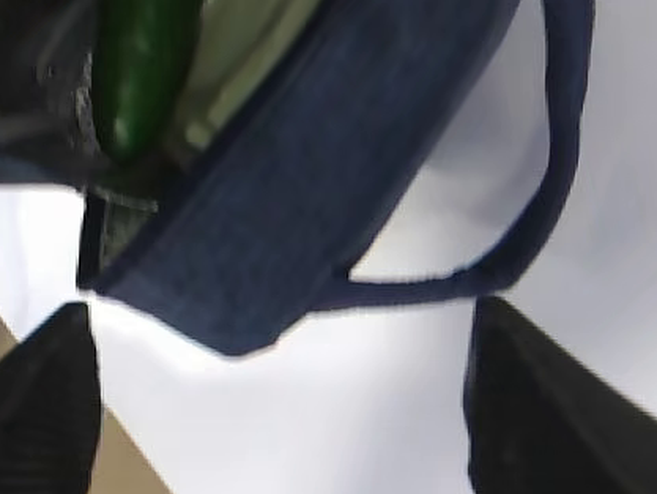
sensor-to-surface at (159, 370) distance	43.2 centimetres
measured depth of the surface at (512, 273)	30.1 centimetres
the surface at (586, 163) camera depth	30.7 centimetres
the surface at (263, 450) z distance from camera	38.4 centimetres
